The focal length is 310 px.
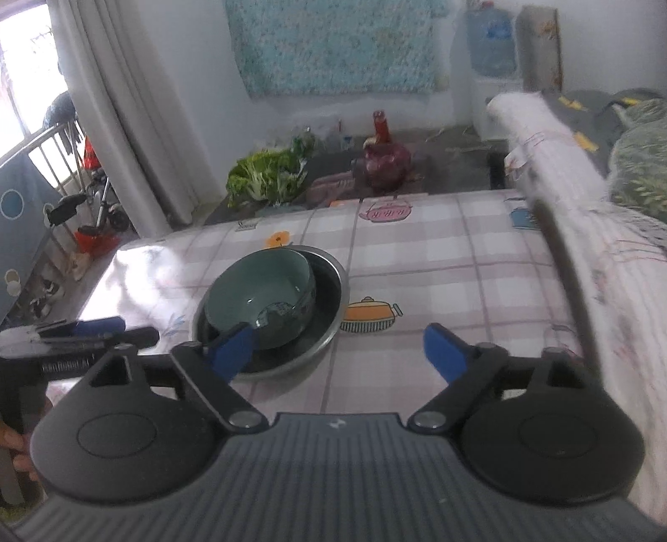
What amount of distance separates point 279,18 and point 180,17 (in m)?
0.611

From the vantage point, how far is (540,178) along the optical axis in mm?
361

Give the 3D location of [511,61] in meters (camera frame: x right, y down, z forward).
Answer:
(0.953, -1.102, 1.188)

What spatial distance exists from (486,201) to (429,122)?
1644 millimetres

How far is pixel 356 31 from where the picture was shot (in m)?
1.446

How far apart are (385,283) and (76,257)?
2.428 meters

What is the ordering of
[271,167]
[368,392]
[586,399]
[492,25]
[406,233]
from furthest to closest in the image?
[492,25] → [271,167] → [406,233] → [368,392] → [586,399]

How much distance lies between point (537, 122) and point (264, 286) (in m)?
0.488

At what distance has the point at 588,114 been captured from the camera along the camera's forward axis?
1.344 feet

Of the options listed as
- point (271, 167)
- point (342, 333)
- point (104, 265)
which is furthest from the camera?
point (104, 265)

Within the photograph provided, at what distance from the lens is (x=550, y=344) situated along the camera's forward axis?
0.233 m

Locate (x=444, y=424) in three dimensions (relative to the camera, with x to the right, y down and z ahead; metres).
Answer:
(0.022, 0.031, 0.056)

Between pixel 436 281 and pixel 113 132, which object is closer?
pixel 436 281

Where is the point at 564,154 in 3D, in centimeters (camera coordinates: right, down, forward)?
(32.0, -15.6, 32.5)

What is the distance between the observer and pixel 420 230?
39.1 cm

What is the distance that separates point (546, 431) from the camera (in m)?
0.045

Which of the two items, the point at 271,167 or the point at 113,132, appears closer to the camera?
the point at 271,167

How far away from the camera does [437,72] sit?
1.517 meters

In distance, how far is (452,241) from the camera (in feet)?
1.183

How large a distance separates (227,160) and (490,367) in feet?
6.447

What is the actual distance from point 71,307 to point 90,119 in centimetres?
118.0

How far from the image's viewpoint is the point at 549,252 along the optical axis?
31.4 cm

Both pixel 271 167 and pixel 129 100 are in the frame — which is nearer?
pixel 271 167
